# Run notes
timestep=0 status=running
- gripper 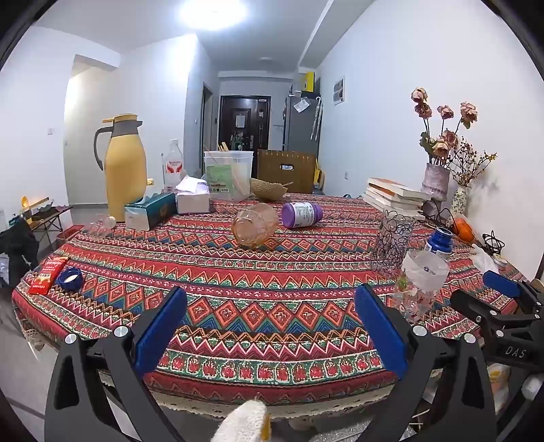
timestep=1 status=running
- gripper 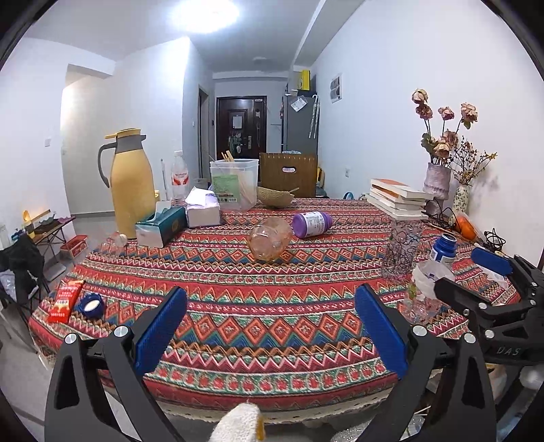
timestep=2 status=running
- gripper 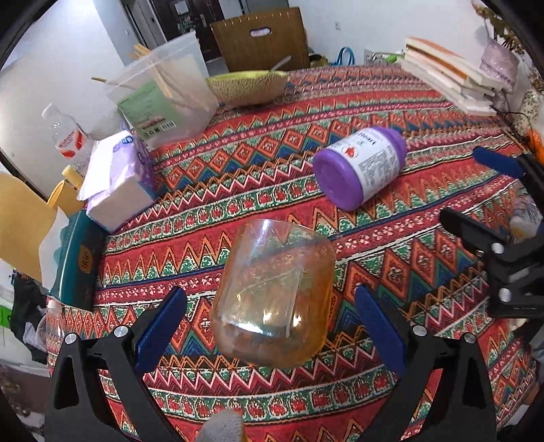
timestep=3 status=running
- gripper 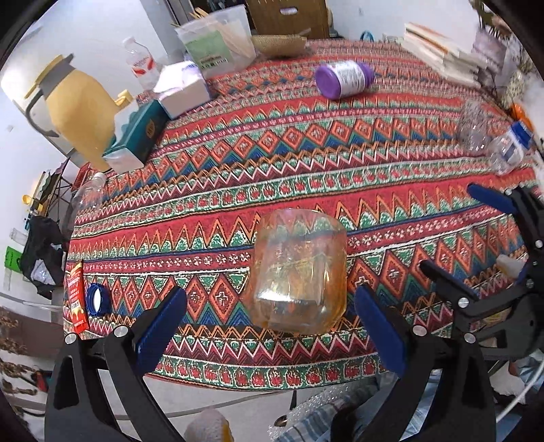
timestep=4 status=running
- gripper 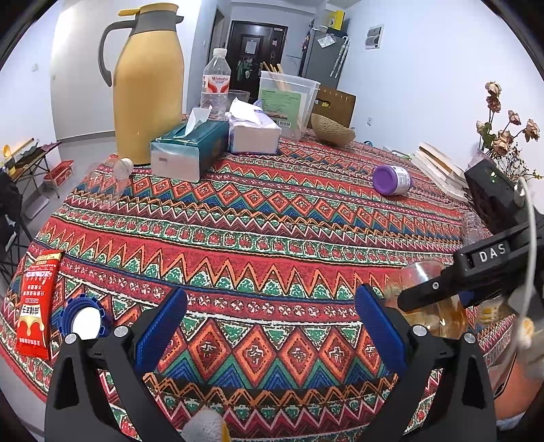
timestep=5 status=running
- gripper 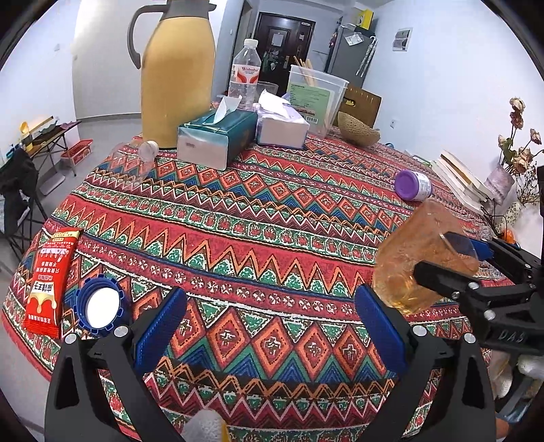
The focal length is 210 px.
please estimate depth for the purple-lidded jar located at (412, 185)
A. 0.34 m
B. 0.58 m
A. 0.34 m
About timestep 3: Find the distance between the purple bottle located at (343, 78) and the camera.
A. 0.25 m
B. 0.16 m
A. 0.25 m
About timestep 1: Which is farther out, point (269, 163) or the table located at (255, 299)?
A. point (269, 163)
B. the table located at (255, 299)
A. point (269, 163)
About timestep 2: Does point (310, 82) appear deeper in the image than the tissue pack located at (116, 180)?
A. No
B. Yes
B. Yes
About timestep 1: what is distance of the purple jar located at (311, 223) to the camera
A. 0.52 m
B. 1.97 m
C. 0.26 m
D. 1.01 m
A. 0.52 m
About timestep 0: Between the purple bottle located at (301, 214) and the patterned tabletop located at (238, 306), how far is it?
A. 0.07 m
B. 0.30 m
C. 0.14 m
B. 0.30 m
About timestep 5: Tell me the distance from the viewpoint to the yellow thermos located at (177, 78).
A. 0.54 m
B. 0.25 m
B. 0.25 m
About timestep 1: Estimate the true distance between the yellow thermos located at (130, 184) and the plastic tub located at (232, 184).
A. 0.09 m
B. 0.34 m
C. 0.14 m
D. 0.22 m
B. 0.34 m
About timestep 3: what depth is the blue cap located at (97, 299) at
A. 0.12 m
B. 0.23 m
B. 0.23 m
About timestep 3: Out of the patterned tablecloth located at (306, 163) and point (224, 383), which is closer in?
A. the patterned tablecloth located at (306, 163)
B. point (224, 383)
B. point (224, 383)
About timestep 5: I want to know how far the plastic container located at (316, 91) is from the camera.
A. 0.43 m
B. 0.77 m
A. 0.43 m
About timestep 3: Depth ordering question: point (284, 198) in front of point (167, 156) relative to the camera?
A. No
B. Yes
B. Yes
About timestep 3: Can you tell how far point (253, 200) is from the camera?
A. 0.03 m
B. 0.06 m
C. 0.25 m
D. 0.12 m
C. 0.25 m
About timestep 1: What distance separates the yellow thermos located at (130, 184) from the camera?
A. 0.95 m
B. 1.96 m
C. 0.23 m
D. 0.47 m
D. 0.47 m
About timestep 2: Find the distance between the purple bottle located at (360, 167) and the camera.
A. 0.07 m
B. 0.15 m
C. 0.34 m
B. 0.15 m
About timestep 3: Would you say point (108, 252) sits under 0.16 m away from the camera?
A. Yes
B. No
B. No
